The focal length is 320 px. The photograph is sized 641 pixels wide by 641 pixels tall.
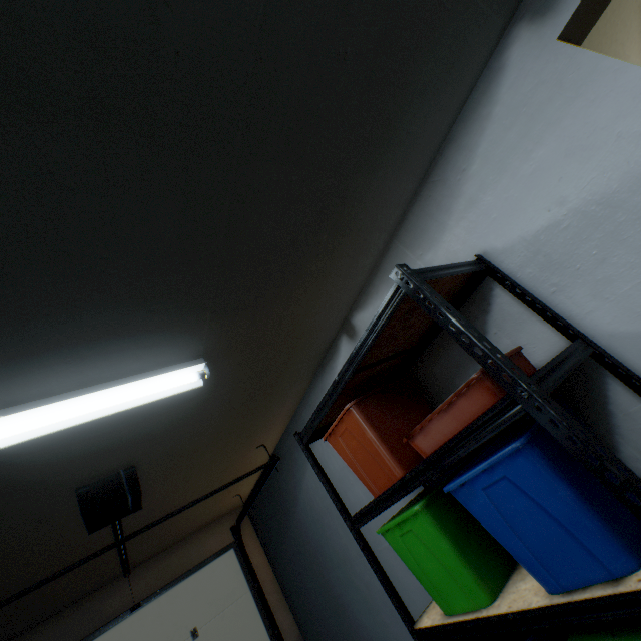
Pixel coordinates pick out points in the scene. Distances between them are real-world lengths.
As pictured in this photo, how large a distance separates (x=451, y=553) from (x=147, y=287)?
1460 mm

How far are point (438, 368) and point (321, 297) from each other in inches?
29.6

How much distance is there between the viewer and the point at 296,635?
3859 mm

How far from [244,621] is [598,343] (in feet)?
15.5

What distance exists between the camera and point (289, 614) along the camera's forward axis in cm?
397

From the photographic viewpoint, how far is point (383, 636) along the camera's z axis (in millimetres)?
2584

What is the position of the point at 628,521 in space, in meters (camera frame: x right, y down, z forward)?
(0.84, 0.55, 0.87)

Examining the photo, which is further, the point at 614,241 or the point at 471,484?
the point at 614,241

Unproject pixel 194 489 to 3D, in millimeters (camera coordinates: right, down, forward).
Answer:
(-1172, 1574, 2988)

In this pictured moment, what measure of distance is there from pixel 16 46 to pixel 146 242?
50cm

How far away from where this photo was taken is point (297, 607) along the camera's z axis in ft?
12.5

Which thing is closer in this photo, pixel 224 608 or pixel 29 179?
pixel 29 179

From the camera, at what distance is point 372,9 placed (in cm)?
91

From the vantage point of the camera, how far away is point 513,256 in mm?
1352

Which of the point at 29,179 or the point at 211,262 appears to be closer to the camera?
the point at 29,179

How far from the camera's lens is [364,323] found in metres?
2.10

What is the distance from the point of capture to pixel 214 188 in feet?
3.37

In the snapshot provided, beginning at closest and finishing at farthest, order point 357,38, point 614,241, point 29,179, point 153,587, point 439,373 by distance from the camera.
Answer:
point 29,179 < point 357,38 < point 614,241 < point 439,373 < point 153,587

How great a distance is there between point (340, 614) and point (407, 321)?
3.25 metres

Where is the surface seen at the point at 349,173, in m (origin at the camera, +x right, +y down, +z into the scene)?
(0.12, -0.59, 1.30)

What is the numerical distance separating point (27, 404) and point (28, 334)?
0.37 metres

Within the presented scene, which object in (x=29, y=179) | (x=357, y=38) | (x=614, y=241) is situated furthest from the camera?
(x=614, y=241)

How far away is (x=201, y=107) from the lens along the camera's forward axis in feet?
2.79
